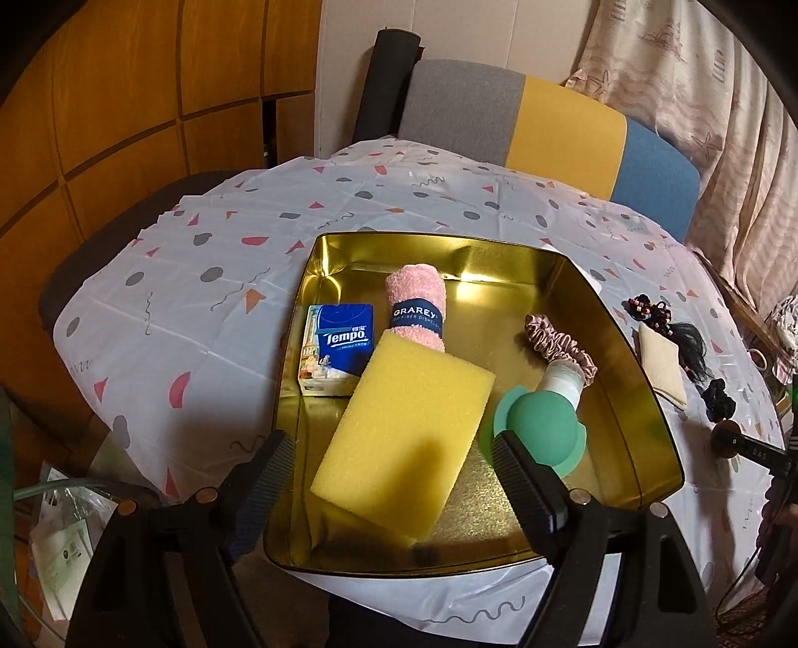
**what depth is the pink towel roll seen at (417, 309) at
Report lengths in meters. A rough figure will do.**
The pink towel roll seen at (417, 309) appears at a camera distance of 0.22 meters.

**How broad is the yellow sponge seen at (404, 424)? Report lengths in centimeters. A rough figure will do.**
The breadth of the yellow sponge seen at (404, 424) is about 7 centimeters.

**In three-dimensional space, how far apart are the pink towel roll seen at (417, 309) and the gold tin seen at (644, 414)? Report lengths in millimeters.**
Between the pink towel roll seen at (417, 309) and the gold tin seen at (644, 414), the distance is 210 millimeters.

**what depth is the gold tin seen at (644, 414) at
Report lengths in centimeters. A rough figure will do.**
From the lens, the gold tin seen at (644, 414) is about 18 centimeters away.

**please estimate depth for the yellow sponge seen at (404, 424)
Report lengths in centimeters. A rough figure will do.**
In this image, the depth of the yellow sponge seen at (404, 424) is roughly 16 centimeters.

